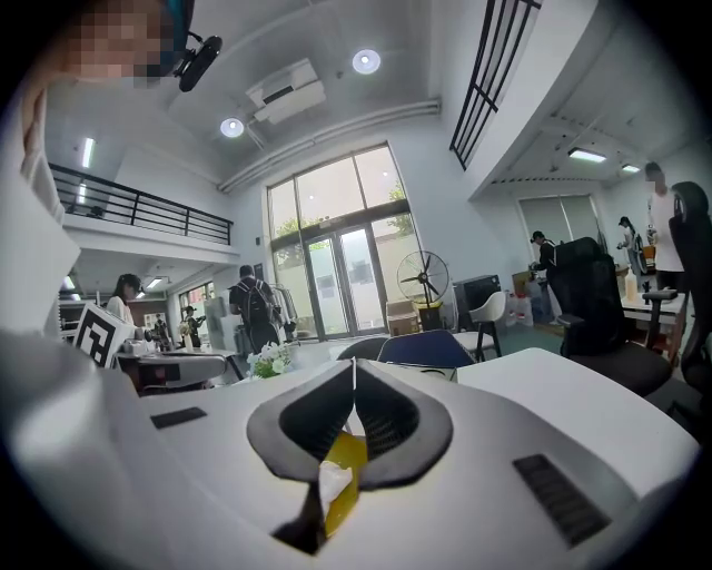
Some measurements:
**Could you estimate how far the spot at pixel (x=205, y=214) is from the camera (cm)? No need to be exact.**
~342cm

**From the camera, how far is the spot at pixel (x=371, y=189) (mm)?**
~3605mm

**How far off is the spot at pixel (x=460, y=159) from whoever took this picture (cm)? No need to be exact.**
~275cm

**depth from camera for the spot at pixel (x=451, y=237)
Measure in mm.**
~2948mm

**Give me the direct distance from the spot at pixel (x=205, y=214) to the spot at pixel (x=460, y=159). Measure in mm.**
~6253mm

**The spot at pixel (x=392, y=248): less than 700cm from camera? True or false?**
True

